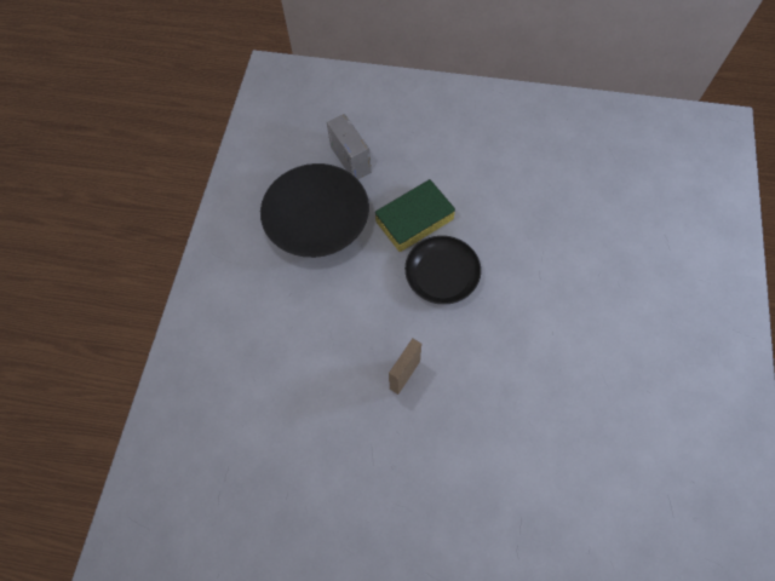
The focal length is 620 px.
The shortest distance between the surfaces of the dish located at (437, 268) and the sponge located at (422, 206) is 0.9 cm.
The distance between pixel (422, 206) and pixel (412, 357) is 24.4 cm.
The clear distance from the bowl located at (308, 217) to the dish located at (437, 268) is 7.2 cm.
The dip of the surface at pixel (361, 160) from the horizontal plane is 89 degrees.
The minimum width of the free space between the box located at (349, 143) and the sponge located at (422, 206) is 7.4 cm.
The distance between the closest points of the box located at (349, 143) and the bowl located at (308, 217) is 1.1 cm.
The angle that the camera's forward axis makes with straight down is 24 degrees.
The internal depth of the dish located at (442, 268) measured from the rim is 1.5 cm.
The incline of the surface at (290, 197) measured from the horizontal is 42 degrees.
